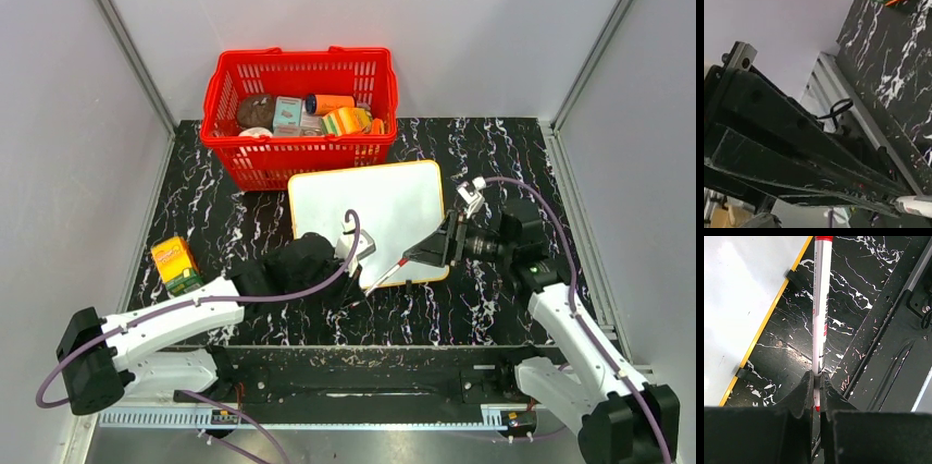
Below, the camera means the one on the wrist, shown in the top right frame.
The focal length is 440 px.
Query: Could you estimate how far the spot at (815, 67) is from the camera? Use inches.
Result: 35.0 in
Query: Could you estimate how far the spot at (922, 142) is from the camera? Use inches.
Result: 20.0 in
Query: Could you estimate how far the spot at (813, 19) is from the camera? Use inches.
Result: 33.2 in
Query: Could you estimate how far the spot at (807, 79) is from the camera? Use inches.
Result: 35.6 in
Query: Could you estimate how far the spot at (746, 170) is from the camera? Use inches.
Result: 9.2 in
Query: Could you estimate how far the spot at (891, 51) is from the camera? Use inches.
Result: 24.7 in
